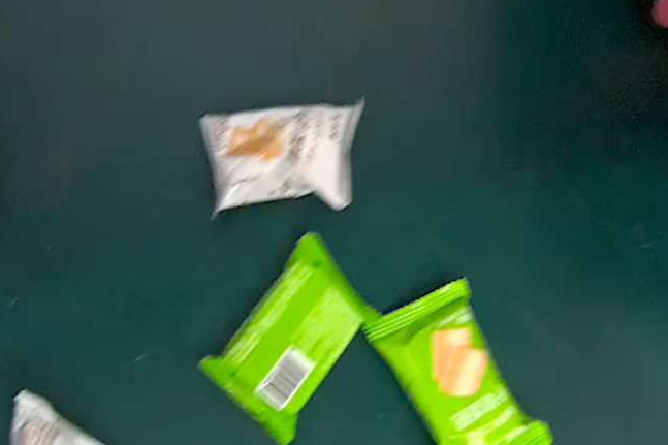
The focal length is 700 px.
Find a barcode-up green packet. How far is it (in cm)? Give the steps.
Position in the image: (300, 327)
Edge pixels: (242, 406), (345, 279)
Apparent size = sqrt((345 - 242)^2 + (406 - 279)^2) = 164 px
True size: about 7.4 cm
Distance = focal length * true size / apparent size = 700 * 7.4 / 164 = 31.6 cm
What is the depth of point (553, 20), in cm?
41.2
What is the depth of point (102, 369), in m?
0.312
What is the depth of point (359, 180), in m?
0.361
